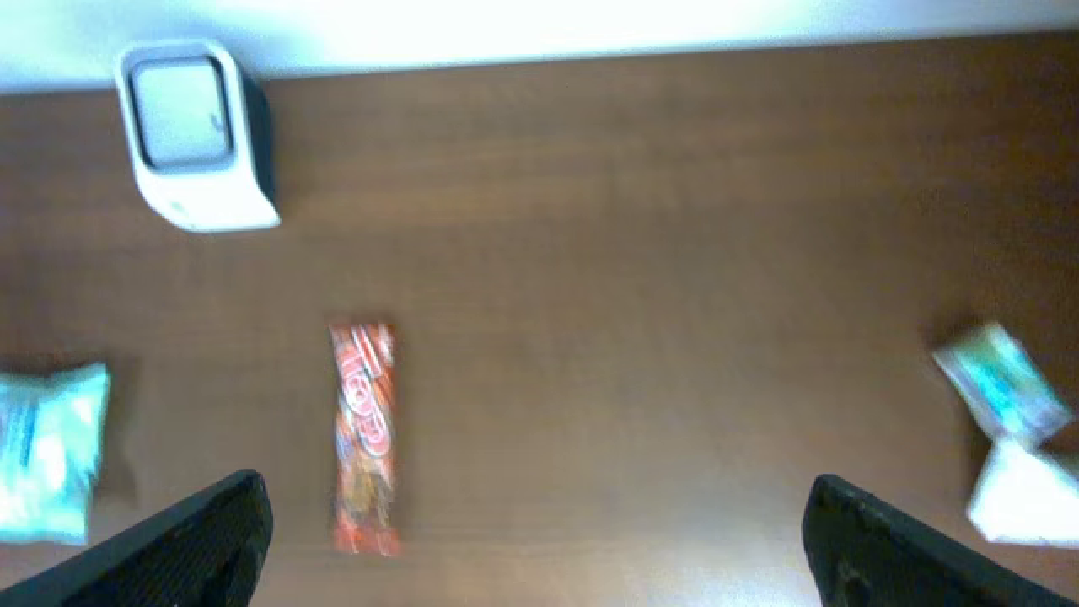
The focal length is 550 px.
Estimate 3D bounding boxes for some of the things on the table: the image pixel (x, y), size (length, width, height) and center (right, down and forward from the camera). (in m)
white object: [198, 130]; [0.124, 0.094, 0.092]; [-0.268, -0.128, 0.443] m
green and white packet: [998, 381]; [0.100, 0.066, 0.042]; [0.371, 0.072, 0.440] m

